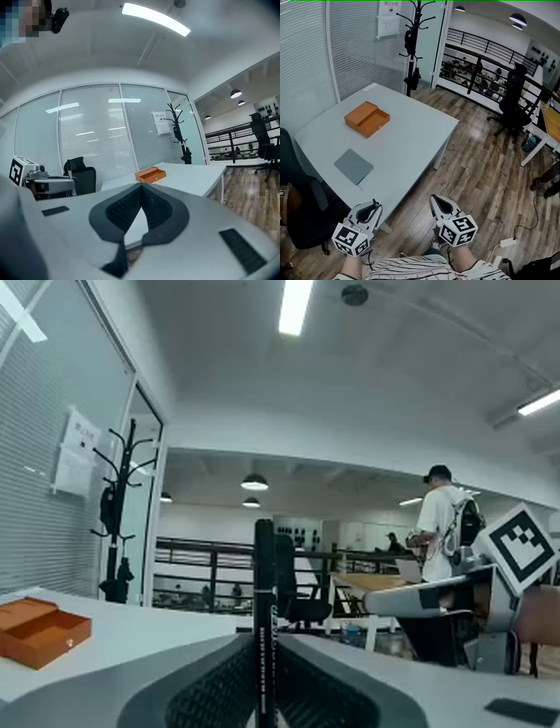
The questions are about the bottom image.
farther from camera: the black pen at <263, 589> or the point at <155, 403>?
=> point at <155, 403>
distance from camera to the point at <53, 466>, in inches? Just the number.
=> 37.5
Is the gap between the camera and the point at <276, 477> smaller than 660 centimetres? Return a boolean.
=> True
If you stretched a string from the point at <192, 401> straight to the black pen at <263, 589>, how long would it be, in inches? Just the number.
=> 127.5
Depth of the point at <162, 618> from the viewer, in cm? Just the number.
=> 80.7
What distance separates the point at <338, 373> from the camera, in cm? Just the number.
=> 310.8
